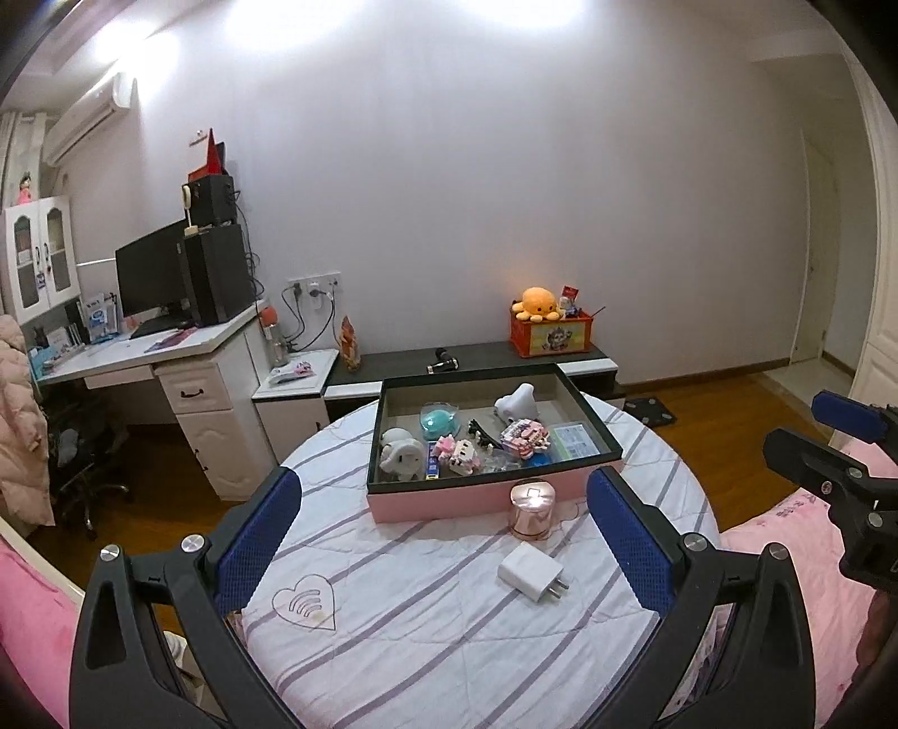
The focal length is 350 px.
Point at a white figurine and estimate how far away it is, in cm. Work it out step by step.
Pixel: (519, 406)
Opposite edges: (494, 408), (535, 400)
Size in the image = √((535 - 494)² + (408 - 400)²) = 42 px
True size ≈ 5.9 cm
Depth = focal length × true size / size in the image = 350 × 5.9 / 42 = 49.2 cm
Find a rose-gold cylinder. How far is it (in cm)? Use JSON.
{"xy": [531, 497], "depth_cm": 31.3}
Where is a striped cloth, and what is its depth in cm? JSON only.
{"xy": [372, 626], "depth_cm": 23.5}
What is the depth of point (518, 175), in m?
1.304
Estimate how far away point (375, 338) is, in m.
1.561
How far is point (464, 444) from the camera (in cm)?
41.8
